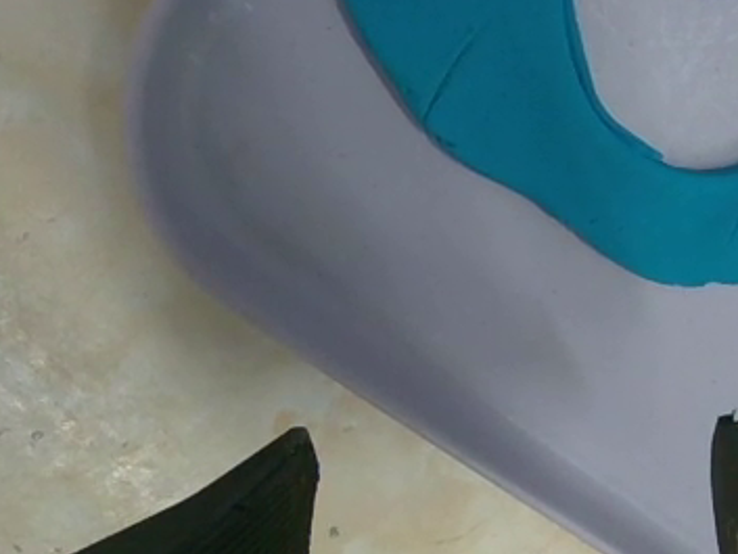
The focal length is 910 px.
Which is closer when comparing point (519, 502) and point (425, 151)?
point (425, 151)

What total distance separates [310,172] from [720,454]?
8.5cm

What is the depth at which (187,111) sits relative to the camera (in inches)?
5.92

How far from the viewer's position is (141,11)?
0.15 m

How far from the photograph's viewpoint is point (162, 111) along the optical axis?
0.15m

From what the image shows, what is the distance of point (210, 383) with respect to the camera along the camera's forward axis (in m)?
0.17

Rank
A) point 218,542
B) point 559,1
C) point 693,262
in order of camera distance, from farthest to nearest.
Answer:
point 693,262, point 559,1, point 218,542

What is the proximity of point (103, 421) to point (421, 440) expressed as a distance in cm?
5.8

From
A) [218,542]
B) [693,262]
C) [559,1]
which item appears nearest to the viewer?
[218,542]

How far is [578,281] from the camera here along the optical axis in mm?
168

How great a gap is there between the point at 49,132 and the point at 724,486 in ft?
0.39

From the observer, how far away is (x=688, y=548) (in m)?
0.19

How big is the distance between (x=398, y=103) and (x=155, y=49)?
3.8 centimetres

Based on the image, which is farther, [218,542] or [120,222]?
[120,222]

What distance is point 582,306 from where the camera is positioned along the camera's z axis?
170 mm

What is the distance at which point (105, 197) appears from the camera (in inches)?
6.09

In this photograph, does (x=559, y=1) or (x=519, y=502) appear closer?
(x=559, y=1)

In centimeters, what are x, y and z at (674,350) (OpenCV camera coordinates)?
(6.2, 1.5, 17.6)

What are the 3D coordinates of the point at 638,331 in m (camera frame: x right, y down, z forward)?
(0.053, 0.011, 0.173)

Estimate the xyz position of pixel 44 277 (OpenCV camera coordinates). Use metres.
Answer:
(-0.052, 0.000, 0.158)

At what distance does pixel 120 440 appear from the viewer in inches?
6.68

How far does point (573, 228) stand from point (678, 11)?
4.2 cm

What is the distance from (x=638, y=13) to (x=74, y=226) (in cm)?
10.0
